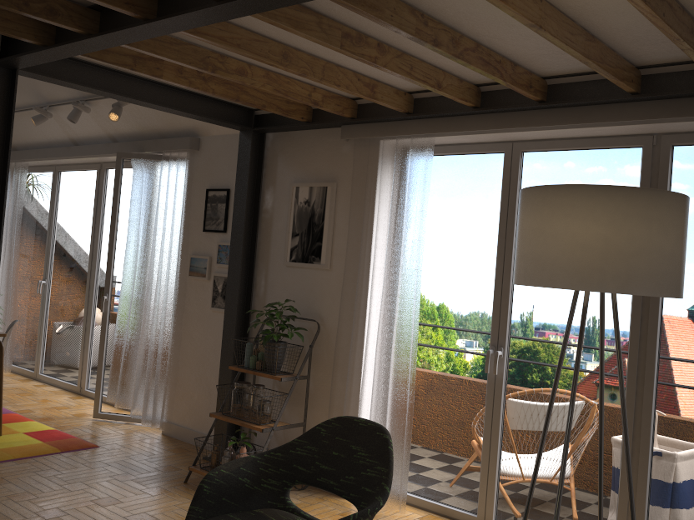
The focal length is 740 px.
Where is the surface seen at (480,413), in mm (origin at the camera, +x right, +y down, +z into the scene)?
(779, 900, 4356)

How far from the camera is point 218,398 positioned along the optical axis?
4792 mm

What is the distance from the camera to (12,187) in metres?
7.71

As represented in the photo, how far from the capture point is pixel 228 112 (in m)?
5.08

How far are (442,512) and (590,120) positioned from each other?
2.43 metres

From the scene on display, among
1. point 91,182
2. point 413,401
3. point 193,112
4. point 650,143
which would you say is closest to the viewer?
point 650,143

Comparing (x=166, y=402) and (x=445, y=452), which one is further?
(x=166, y=402)

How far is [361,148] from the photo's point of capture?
4700 millimetres

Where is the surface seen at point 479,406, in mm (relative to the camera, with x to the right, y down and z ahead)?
(775, 858, 4361)

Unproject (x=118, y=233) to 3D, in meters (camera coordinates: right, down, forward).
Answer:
(-1.92, -0.22, 6.19)

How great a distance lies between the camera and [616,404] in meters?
3.85

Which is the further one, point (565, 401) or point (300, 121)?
point (300, 121)

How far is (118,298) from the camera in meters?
6.18

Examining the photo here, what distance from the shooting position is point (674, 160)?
12.2 ft

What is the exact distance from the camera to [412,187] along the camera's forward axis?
4.41 metres

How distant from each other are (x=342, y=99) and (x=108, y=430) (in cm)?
326

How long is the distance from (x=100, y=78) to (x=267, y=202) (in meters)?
1.46

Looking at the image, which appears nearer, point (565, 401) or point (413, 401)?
point (565, 401)

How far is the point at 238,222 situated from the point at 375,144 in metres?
1.21

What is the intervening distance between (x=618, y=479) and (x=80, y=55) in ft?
11.3

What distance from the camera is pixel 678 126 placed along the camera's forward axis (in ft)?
11.8

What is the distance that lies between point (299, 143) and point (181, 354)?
6.43 feet

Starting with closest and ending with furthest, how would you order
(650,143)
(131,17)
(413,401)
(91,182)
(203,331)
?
(131,17) → (650,143) → (413,401) → (203,331) → (91,182)
